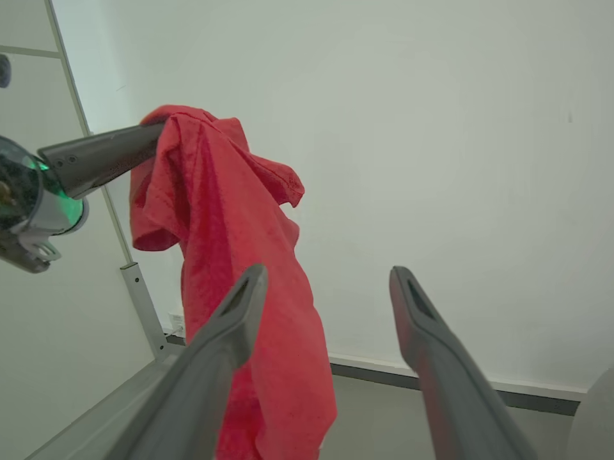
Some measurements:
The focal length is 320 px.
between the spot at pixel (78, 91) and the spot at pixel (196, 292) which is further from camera spot at pixel (78, 91)
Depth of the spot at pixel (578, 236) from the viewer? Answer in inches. 19.2
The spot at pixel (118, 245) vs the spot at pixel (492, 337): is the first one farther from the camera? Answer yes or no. yes
